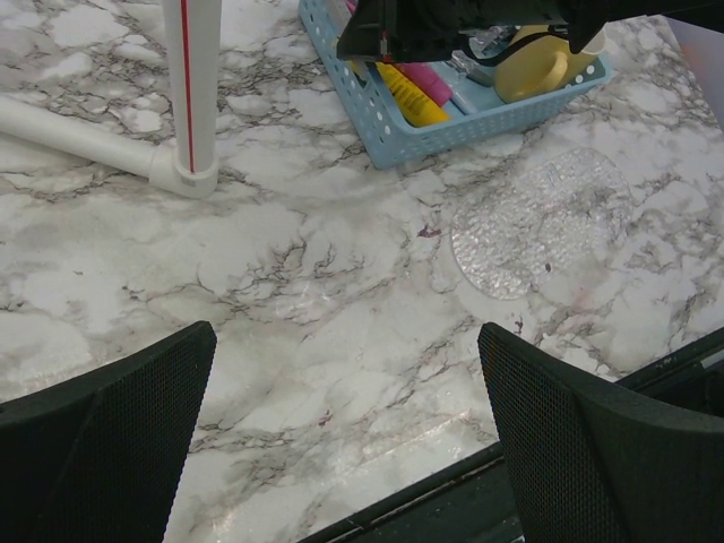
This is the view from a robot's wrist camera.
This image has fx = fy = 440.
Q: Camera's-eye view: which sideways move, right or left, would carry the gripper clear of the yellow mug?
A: left
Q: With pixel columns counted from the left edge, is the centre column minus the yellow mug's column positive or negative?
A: negative
